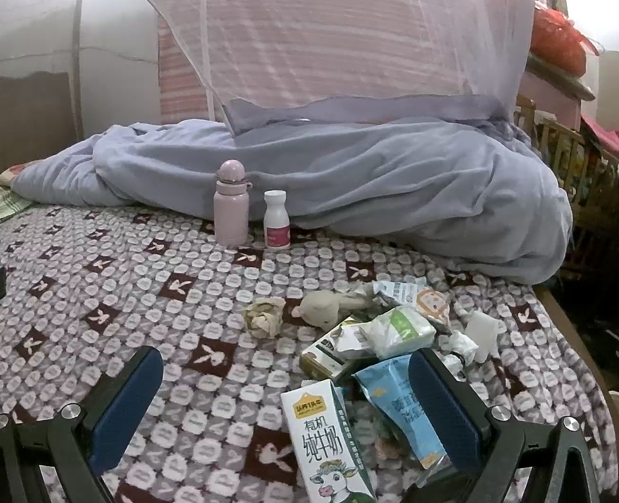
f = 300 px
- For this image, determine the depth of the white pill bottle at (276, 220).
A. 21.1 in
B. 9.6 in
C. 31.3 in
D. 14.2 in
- A.
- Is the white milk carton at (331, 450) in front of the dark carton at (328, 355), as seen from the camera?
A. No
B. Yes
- B.
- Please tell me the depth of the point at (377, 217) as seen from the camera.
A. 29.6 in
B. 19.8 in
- B.
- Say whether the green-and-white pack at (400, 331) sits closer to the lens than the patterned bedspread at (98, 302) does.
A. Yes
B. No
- A.
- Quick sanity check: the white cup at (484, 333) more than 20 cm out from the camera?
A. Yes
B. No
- A.
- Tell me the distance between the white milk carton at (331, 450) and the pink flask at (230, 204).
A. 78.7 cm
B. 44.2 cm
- B.
